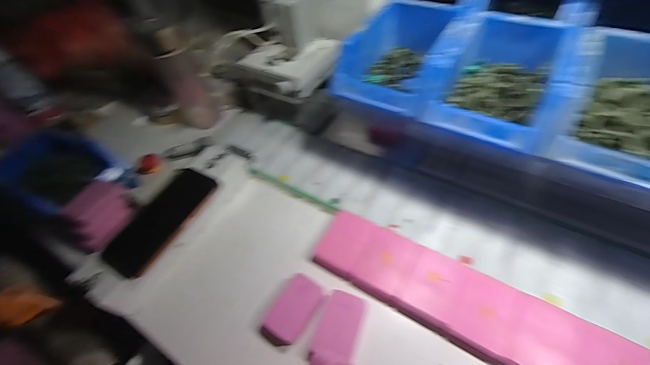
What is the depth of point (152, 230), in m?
0.411
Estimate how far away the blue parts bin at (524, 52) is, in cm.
36.1
